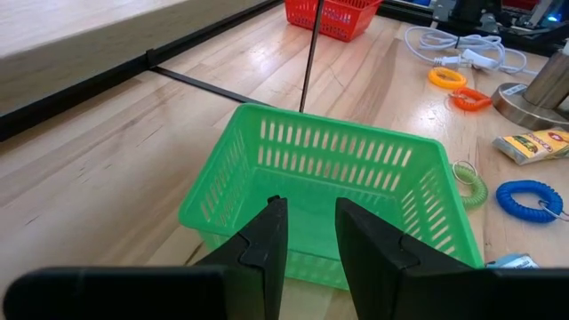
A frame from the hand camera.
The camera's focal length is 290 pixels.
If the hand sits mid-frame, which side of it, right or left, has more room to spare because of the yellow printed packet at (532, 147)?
left
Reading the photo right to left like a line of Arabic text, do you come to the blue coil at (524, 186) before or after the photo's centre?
before
